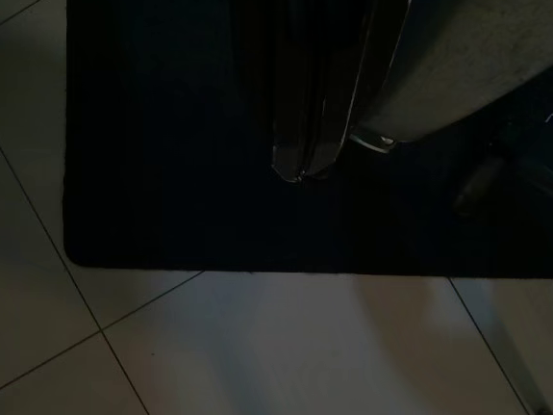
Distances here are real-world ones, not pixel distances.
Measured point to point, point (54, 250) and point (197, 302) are 0.305 meters apart.
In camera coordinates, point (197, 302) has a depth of 0.730 meters.
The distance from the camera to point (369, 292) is 0.701 meters.
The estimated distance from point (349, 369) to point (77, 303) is 0.551 meters.
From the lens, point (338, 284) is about 0.714 meters away.
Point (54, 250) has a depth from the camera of 0.737 meters.
